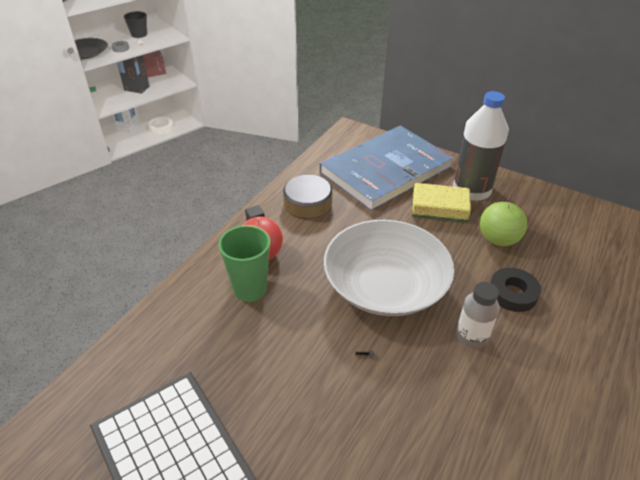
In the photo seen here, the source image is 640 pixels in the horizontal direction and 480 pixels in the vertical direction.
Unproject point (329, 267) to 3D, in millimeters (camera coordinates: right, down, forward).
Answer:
(14, 40, 812)

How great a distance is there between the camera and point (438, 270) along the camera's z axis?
0.824 meters

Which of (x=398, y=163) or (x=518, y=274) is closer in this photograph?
(x=518, y=274)

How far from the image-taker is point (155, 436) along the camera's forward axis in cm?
63.9

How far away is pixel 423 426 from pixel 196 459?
0.268 m

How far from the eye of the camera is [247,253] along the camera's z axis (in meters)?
0.812

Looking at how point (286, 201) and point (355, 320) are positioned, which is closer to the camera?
point (355, 320)

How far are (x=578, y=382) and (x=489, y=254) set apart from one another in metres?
0.241

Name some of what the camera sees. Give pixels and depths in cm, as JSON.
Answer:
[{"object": "bowl", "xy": [388, 267], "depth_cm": 85.5}, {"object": "cup", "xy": [250, 269], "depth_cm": 75.2}]

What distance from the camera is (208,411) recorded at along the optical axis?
0.665m

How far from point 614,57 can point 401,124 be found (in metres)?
0.494

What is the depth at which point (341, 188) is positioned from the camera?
100.4 cm

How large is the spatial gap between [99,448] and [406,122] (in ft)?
3.368

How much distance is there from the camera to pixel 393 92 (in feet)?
4.416

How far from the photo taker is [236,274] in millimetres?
761

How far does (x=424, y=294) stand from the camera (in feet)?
2.647

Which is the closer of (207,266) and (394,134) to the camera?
(207,266)

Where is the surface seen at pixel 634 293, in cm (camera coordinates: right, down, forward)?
(46.8, 8.0, 82.5)
